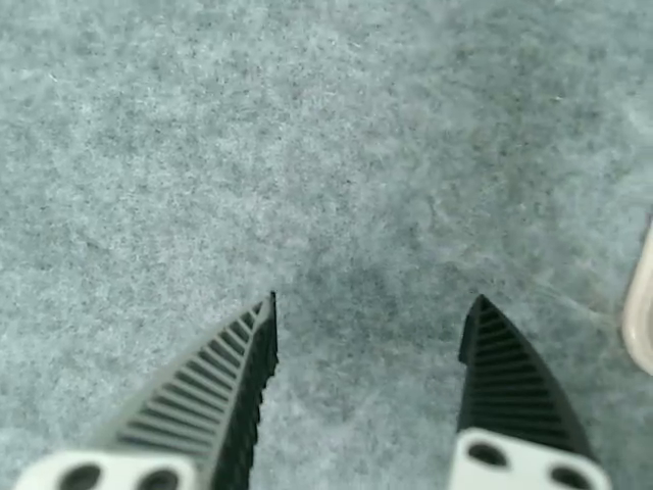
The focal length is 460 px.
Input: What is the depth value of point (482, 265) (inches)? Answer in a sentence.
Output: The camera is 5.8 inches from point (482, 265).
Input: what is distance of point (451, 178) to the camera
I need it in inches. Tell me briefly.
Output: Depth: 5.8 inches.
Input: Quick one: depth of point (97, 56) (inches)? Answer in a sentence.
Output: The depth is 5.8 inches.
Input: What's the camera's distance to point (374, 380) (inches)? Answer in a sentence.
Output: It's 5.8 inches away.
